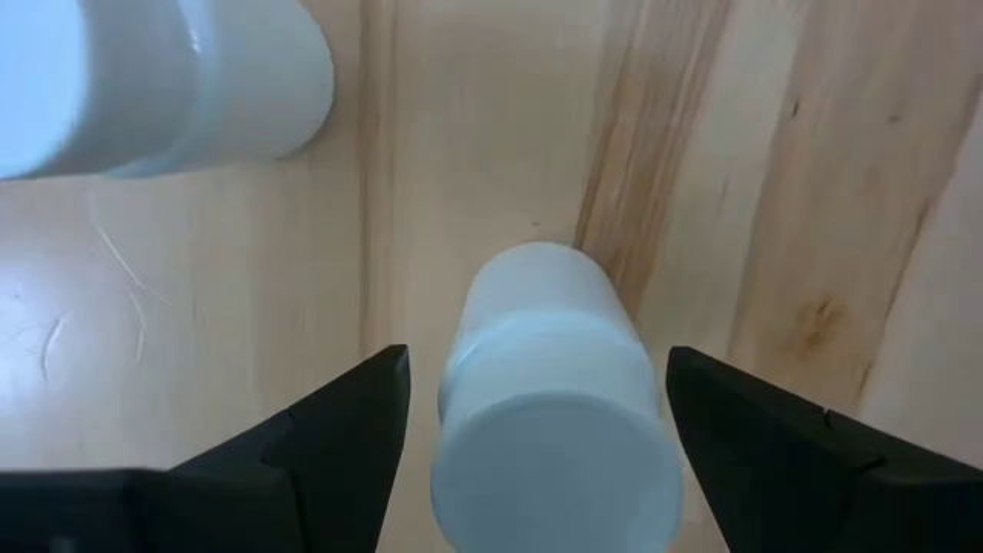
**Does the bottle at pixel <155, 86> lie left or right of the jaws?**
left

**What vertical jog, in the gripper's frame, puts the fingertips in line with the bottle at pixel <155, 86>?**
58 mm up

